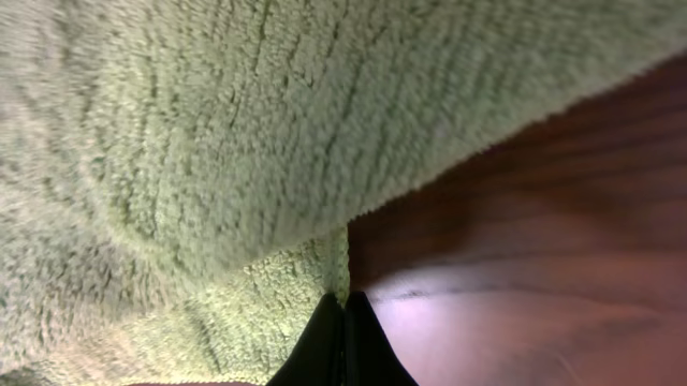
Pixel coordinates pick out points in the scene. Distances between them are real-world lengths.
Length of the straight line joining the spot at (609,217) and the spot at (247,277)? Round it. 10cm
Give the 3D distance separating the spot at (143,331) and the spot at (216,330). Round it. 3cm
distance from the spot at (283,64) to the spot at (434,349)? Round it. 9cm
